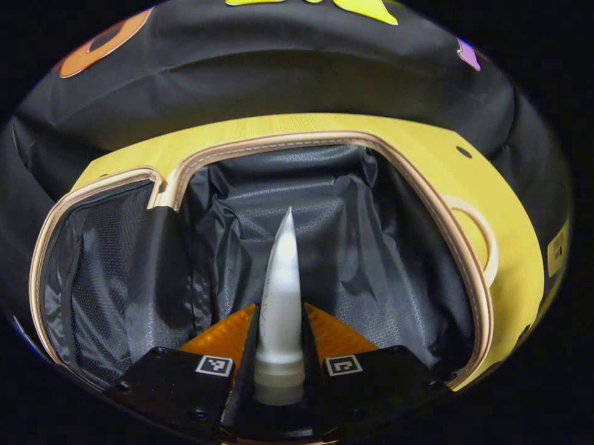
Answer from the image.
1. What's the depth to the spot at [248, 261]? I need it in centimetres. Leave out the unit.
16.3
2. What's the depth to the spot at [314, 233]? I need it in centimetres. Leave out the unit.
18.5
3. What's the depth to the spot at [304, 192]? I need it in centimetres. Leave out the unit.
21.0
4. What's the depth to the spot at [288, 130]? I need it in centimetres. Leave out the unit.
31.0
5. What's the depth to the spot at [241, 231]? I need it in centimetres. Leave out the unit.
17.9
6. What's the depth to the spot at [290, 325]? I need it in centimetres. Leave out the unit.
10.6
